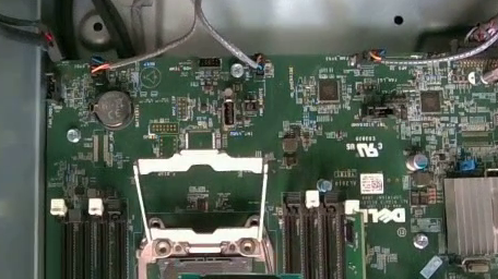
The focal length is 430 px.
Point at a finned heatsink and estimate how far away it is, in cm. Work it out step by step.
Pixel: (491, 214)
Opposite edges: (490, 177), (492, 253)
Size in the image = sqrt((492 - 490)**2 + (253 - 177)**2) = 76 px
Actual size ~ 4.1 cm
Distance = focal length * actual size / size in the image = 430 * 4.1 / 76 = 23.2 cm
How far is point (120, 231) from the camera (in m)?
0.241
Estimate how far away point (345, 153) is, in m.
0.245
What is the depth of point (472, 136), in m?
0.244
